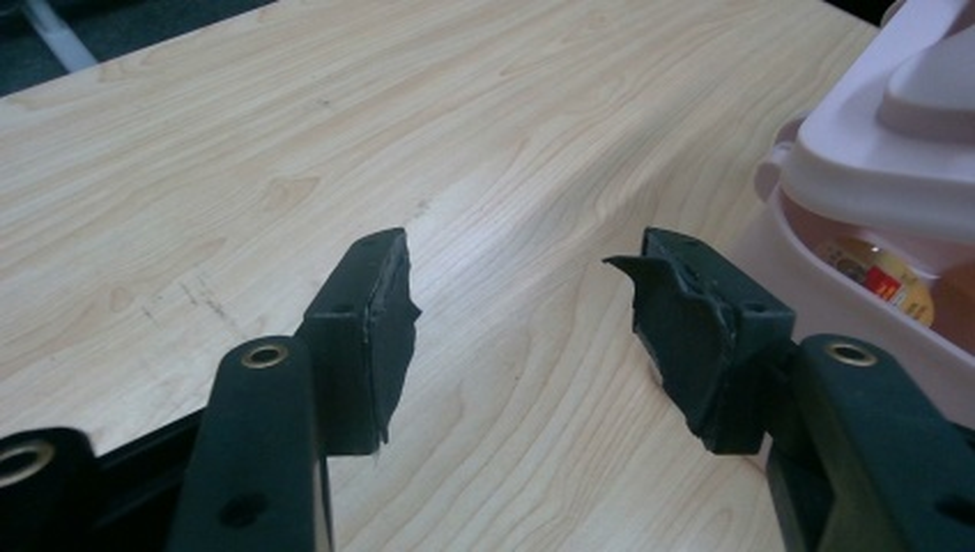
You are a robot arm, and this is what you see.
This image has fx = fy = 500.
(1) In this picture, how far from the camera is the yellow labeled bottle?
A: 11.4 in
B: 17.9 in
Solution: A
